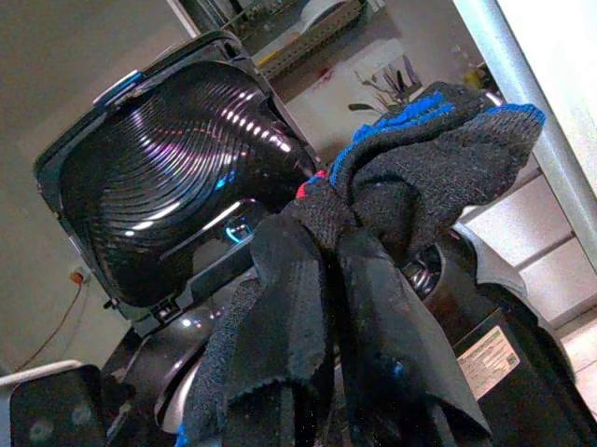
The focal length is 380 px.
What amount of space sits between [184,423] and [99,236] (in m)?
0.628

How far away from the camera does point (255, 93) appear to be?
2.118 feet

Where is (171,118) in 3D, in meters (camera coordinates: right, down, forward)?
(-0.216, -0.171, 0.638)

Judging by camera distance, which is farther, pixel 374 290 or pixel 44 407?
pixel 44 407

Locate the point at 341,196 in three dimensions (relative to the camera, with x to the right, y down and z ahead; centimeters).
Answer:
(1.2, -0.7, 10.8)

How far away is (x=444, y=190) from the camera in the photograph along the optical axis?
0.324 ft

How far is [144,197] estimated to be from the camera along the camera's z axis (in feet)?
2.071

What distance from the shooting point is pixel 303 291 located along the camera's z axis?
67 mm

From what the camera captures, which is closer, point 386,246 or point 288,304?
point 288,304

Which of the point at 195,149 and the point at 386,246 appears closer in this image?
the point at 386,246

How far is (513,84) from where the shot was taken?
240mm

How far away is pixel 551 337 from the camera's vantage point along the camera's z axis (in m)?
0.371

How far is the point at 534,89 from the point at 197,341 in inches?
21.56

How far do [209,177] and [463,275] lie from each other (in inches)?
16.88

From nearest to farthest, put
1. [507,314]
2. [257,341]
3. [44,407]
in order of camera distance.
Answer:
[257,341]
[44,407]
[507,314]

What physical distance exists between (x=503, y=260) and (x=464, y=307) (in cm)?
8.9

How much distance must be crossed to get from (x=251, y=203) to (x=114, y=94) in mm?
291

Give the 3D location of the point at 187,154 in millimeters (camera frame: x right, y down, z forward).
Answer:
(-185, -109, 630)

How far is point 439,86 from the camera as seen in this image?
0.125 meters

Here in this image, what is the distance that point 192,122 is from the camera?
0.631m

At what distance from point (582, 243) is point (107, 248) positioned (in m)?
0.649

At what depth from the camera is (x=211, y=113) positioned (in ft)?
2.074

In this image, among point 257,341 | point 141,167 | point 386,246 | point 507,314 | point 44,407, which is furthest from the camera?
point 141,167
